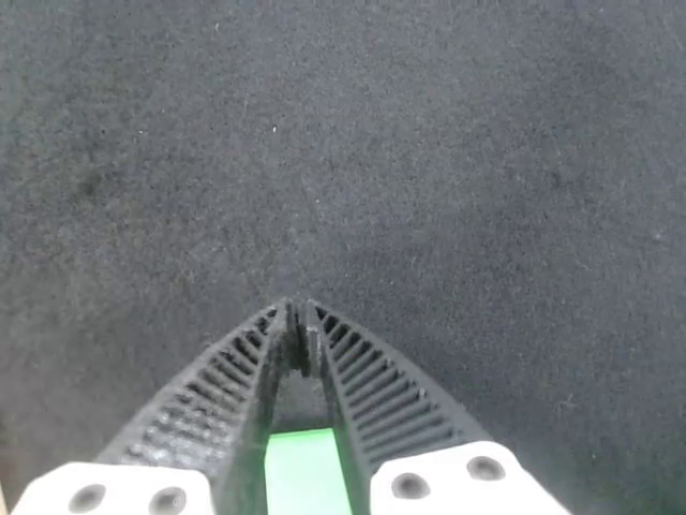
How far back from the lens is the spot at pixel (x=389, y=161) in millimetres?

174 millimetres.

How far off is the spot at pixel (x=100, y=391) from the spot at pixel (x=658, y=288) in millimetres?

189 millimetres.

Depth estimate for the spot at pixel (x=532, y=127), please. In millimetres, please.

176 millimetres.

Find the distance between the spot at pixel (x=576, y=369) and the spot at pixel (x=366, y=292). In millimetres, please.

73 millimetres.

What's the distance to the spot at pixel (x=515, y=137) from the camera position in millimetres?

175 millimetres.

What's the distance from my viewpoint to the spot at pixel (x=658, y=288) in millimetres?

165 millimetres.

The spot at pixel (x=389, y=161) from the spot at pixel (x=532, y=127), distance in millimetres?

53 millimetres.

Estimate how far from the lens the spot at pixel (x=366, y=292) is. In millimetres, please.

165 millimetres.

